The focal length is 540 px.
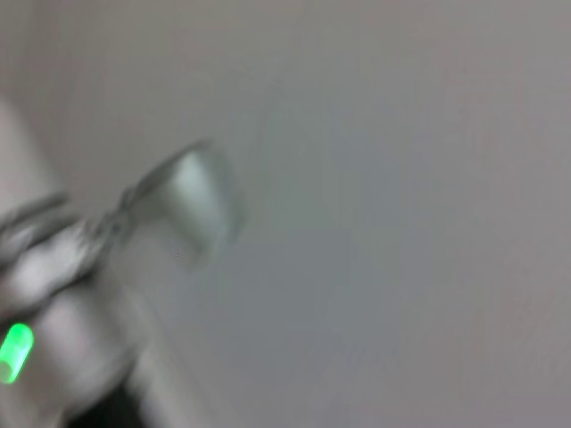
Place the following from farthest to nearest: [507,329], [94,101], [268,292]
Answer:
[94,101], [268,292], [507,329]

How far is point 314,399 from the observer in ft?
1.59

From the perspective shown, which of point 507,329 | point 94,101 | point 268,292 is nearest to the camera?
point 507,329

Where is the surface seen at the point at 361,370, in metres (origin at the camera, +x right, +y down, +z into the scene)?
(0.058, 0.129, 0.448)

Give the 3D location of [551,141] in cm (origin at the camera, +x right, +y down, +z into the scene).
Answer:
(17.4, -4.9, 36.5)

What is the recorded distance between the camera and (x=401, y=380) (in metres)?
0.42

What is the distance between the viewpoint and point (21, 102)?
864mm

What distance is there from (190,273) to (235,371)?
13.7cm

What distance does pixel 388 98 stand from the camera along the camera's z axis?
0.45m

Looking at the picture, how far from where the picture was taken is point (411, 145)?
0.43 m

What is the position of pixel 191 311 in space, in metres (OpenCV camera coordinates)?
(-0.120, 0.116, 0.647)

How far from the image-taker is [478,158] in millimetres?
394

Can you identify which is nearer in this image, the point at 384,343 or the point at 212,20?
the point at 384,343

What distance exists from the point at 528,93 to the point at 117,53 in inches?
21.58

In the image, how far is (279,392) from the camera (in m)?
0.52

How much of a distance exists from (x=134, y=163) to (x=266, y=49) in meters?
0.25

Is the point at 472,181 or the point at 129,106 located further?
the point at 129,106

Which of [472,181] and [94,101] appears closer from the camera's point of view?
[472,181]

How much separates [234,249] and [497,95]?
0.32m

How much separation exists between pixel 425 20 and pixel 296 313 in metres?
0.28

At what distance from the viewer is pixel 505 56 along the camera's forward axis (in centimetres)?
38.4

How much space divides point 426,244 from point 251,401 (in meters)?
0.26

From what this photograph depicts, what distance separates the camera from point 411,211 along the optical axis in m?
0.42
